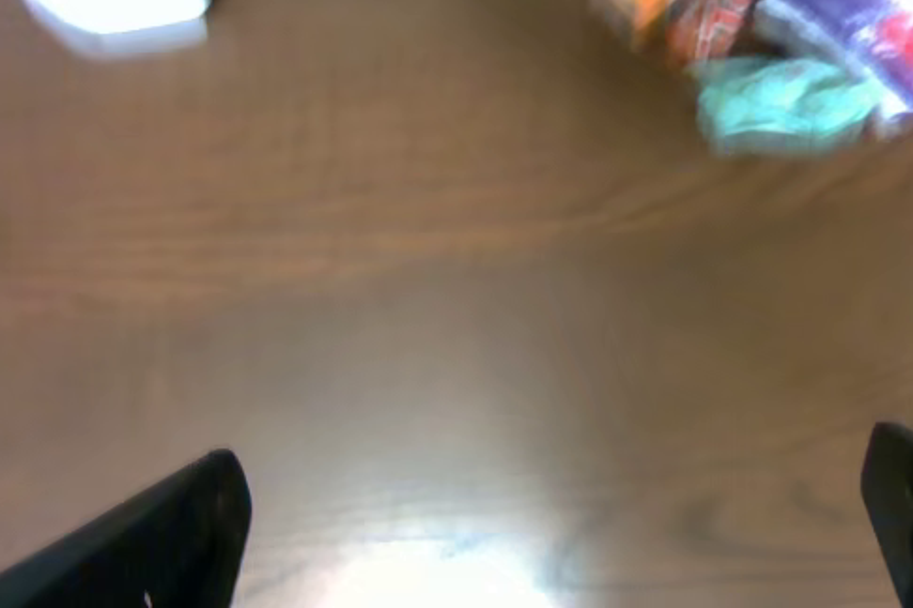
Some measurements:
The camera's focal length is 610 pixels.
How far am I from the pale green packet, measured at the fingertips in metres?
around 0.366m

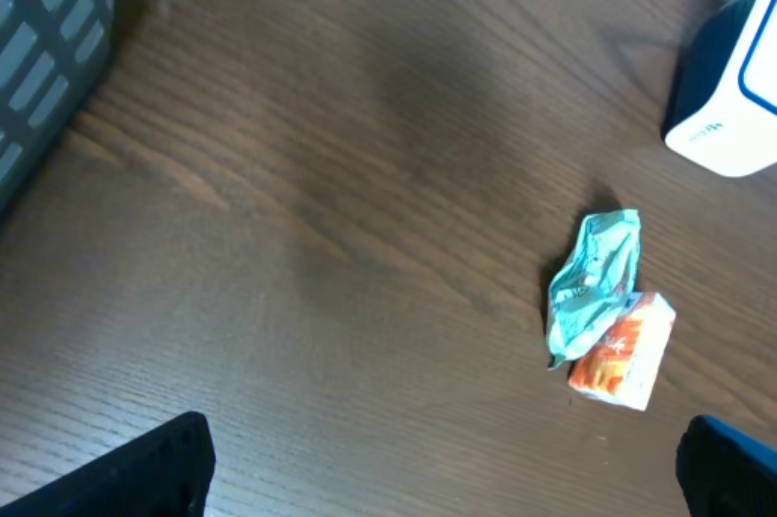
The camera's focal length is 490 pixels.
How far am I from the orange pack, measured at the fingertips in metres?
around 0.253m

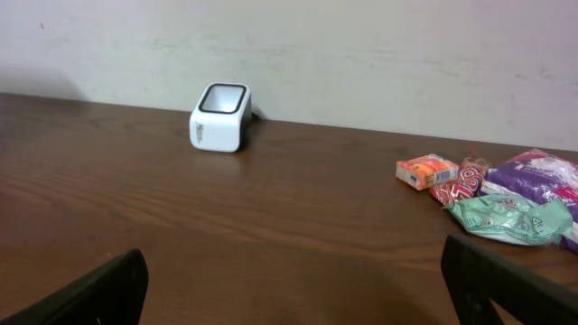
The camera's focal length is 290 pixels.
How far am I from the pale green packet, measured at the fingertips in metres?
around 0.357m

